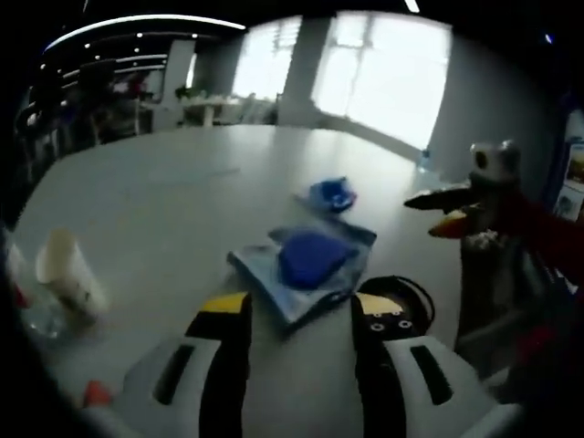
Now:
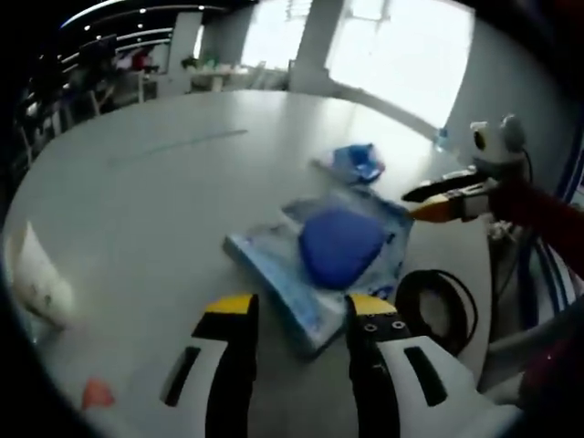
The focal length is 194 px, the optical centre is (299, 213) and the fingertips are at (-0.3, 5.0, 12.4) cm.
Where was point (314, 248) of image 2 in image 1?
[292, 261]
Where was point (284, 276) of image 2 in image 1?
[269, 280]
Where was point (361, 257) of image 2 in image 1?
[328, 267]
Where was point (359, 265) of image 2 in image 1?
[326, 273]
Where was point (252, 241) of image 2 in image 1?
[246, 256]
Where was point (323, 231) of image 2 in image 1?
[300, 249]
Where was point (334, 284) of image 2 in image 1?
[306, 285]
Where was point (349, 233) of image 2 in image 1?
[318, 250]
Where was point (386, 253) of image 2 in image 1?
[349, 264]
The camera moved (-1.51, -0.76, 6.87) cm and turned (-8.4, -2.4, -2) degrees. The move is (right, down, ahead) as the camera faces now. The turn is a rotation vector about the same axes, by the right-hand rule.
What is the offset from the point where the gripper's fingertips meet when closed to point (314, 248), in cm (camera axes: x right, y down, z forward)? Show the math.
Same point in image 1: (292, 261)
Lens distortion: small
Without the rotation = (292, 261) rotated by (8.4, 2.4, 2) degrees = (299, 232)
Parallax in y = 232 - 248 = -16 px
Pixels from centre = 232 - 213 = 19 px
Depth = (focal length · move down - pixels from centre · move ahead) / parallax = (194 · (-0.76) - 19 · 6.87) / (-16) = (-147.44 - 130.53) / (-16) = -277.97 / (-16) = 17.4 cm
Right of the camera = (x - centre x) · depth / focal length = (314 - 299) · 17.4 / 194 = 1.3 cm
Down from the camera = (y - centre y) · depth / focal length = (248 - 213) · 17.4 / 194 = 3.1 cm
Offset = (right, down, depth) - fingertips = (1.3, 3.1, 17.4) - (-0.3, 5.0, 12.4) = (1.6, -1.9, 5.0) cm
If I closed now, would that point be between the fingertips? no
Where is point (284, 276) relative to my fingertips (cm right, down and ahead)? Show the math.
Same point in image 1: (269, 280)
Lens distortion: small
Without the rotation = (269, 280) rotated by (8.4, 2.4, 2) degrees = (277, 248)
Parallax in y = 248 - 276 = -28 px
Pixels from centre = 248 - 213 = 35 px
Depth = (focal length · move down - pixels from centre · move ahead) / parallax = (194 · (-0.76) - 35 · 6.87) / (-28) = (-147.44 - 240.45) / (-28) = -387.89 / (-28) = 13.9 cm
Right of the camera ≈ -1.2 cm
Down from the camera ≈ 4.7 cm
Offset = (right, down, depth) - fingertips = (-1.2, 4.7, 13.9) - (-0.3, 5.0, 12.4) = (-0.9, -0.3, 1.5) cm
If I closed now, would that point be between the fingertips? maybe
